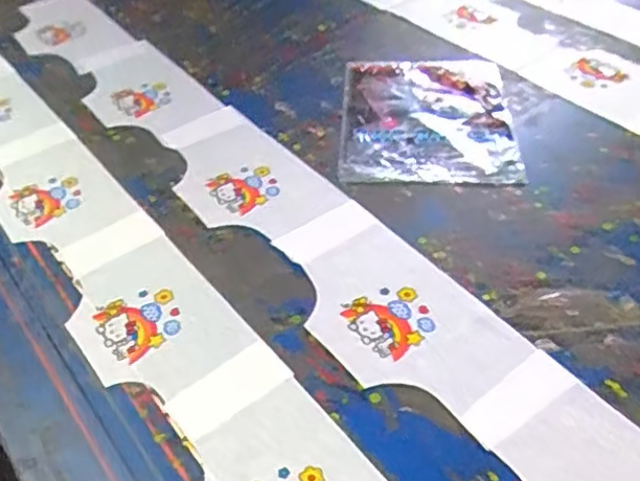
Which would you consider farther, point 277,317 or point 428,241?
point 428,241

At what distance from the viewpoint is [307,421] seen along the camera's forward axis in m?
0.542

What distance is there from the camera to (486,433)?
530 millimetres

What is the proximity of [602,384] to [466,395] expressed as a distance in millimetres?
121

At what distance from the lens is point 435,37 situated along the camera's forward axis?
100.0cm

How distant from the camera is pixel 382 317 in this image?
2.031 feet

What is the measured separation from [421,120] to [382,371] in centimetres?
40.1

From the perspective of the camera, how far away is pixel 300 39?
100.3cm

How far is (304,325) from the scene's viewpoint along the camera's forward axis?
0.613 m

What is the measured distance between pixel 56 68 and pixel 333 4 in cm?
44.6

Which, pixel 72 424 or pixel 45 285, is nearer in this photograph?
pixel 72 424

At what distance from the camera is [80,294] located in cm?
65.3

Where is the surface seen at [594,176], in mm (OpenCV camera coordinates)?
(325, -76, 757)

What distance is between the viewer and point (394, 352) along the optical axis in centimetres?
58.7

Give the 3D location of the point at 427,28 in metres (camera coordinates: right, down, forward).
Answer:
(0.170, -0.335, 1.012)

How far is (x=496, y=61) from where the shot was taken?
3.064 ft

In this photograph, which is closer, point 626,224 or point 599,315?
point 599,315

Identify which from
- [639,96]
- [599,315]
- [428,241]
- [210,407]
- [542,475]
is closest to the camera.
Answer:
[542,475]

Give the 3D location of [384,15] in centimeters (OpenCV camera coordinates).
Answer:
(10.6, -37.0, 104.9)

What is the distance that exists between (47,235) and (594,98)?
0.717 m

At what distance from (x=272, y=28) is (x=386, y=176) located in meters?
0.401

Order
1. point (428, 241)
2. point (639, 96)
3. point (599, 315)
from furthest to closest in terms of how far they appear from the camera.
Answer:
point (639, 96) → point (428, 241) → point (599, 315)

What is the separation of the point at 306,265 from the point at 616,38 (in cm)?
65.8
